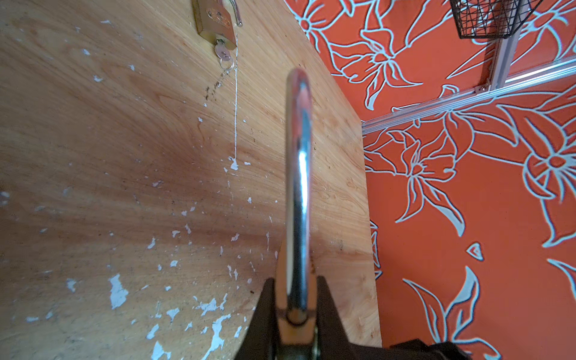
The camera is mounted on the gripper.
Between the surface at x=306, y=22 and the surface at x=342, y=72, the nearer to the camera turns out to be the surface at x=306, y=22.
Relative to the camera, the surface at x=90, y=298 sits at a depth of 12.7 centimeters.
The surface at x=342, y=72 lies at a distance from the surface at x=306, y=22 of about 17.6 centimeters.
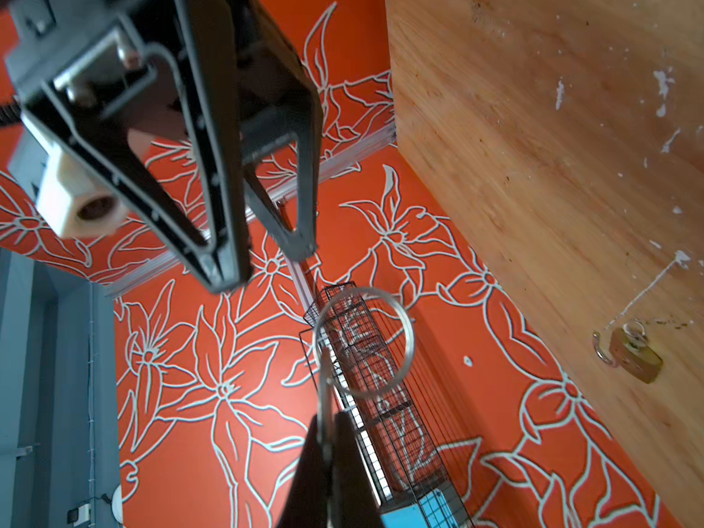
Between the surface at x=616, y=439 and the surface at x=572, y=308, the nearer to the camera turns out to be the surface at x=572, y=308.
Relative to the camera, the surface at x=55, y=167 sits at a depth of 12.5 centimeters.
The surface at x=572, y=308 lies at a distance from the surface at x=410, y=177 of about 48.3 centimeters.
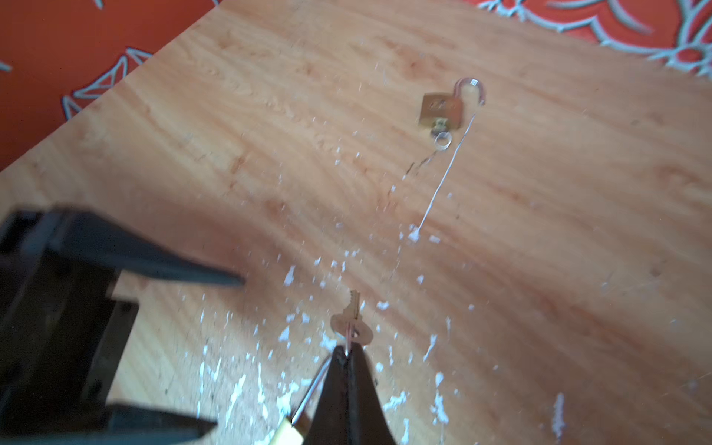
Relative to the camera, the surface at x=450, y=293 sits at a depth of 24.2 centimeters.
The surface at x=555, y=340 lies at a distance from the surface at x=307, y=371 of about 22.1 centimeters.
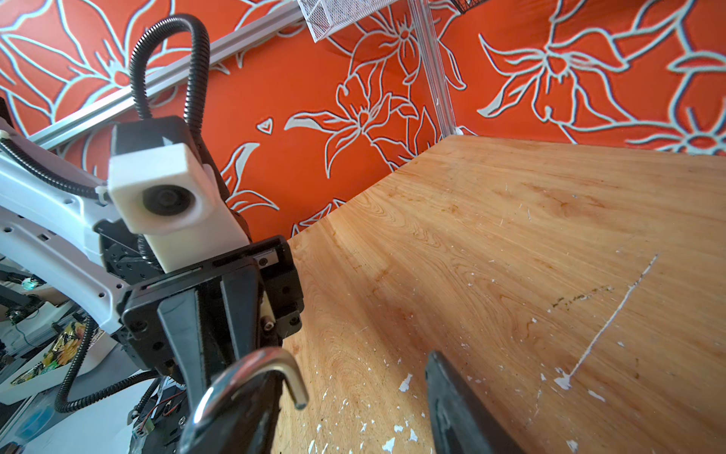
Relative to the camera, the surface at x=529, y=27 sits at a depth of 47.4 centimeters.
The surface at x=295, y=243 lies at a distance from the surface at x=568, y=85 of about 64.1 centimeters.
